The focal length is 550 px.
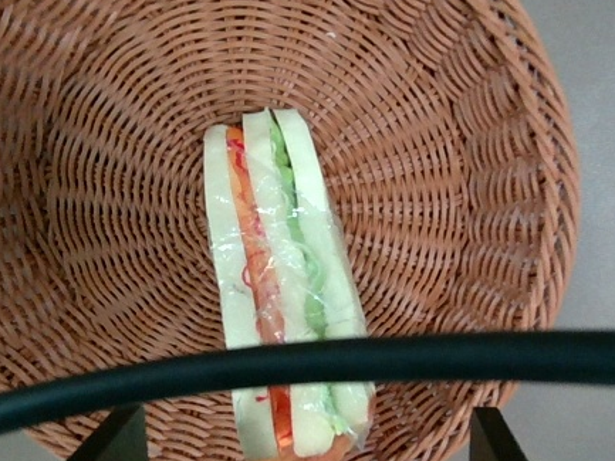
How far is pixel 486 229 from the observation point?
26.0 centimetres

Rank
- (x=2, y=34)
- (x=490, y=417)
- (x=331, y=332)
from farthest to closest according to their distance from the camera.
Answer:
(x=2, y=34), (x=331, y=332), (x=490, y=417)

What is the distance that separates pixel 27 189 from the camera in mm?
287

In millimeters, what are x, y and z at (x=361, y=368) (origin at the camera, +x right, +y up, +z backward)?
(9, -22, -88)

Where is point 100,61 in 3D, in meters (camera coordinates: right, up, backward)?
(-0.099, 0.081, -0.274)

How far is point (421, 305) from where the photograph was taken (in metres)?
0.281

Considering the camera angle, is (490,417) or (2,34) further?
(2,34)

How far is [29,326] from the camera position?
28.2cm

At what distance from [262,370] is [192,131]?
0.198 m

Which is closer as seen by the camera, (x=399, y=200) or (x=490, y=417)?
(x=490, y=417)

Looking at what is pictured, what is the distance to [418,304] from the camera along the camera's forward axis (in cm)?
28.1

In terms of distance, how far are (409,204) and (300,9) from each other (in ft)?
0.347

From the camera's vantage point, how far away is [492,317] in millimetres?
251

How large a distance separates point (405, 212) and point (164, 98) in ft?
0.422

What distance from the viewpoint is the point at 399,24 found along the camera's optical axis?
251mm

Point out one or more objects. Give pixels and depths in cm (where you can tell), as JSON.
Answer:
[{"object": "black cable", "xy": [462, 356]}, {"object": "sandwich", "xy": [283, 302], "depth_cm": 20.2}, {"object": "basket", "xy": [67, 104], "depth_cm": 28.0}]

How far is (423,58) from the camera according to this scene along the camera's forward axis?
25.6 centimetres

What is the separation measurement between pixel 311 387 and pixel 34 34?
0.653 feet
